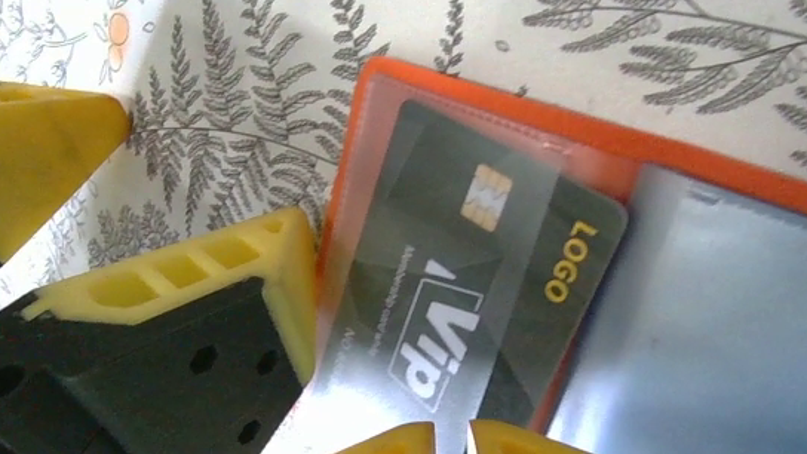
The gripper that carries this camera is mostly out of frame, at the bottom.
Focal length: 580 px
Calculate the gripper-frame translation, excluding approach, that aligns the gripper with the dark credit card at 537,267.
Answer: right: 1.7 cm and up: 1.6 cm
